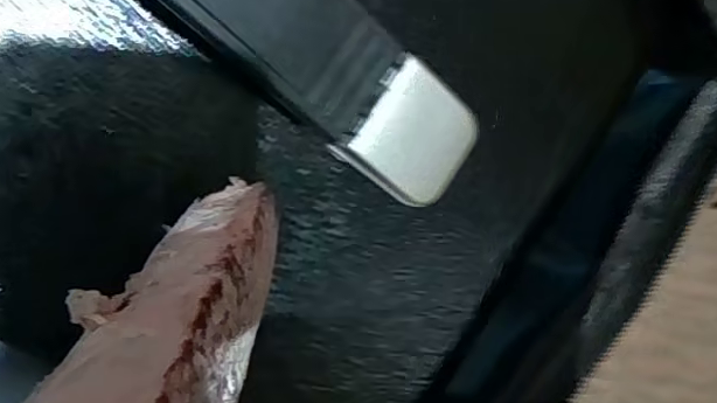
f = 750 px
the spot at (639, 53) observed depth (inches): 8.3
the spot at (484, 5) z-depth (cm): 19.6
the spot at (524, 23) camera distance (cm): 20.0
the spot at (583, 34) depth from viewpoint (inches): 8.1
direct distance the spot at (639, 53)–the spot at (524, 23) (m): 0.039
